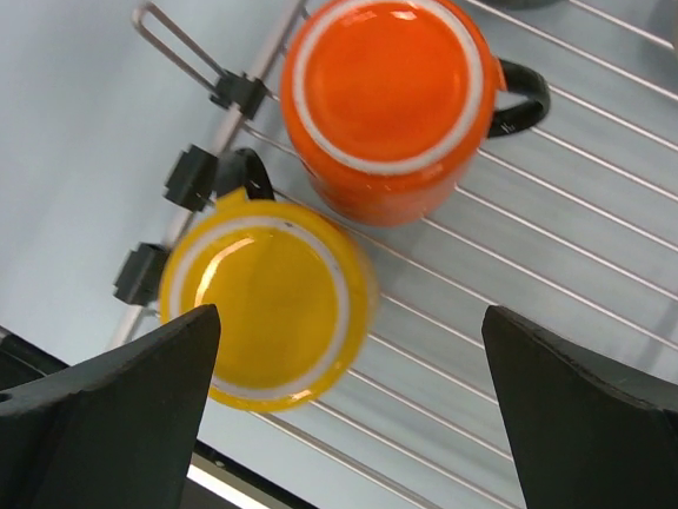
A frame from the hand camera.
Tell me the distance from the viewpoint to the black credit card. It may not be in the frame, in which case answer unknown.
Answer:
unknown
Where along the depth axis is the spot at (x=420, y=129), counting from the camera?
Answer:
0.169 m.
Give me the range from the camera to the spot at (x=651, y=196).
Answer:
0.274 m.
